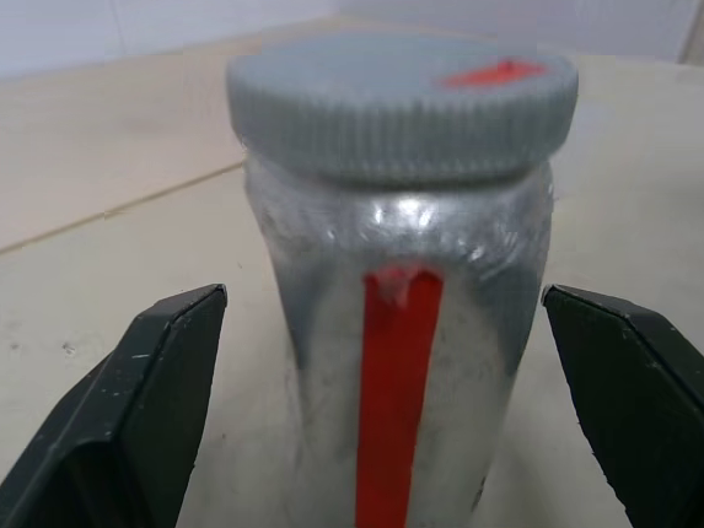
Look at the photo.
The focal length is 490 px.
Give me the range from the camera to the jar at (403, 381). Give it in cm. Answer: about 6.7 cm
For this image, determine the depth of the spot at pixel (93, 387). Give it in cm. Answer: about 6.2 cm
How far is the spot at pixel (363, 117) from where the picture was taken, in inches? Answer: about 2.0 in
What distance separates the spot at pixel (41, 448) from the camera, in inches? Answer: about 2.2 in
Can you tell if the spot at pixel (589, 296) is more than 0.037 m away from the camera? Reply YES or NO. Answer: YES
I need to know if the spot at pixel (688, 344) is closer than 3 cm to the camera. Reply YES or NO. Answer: NO
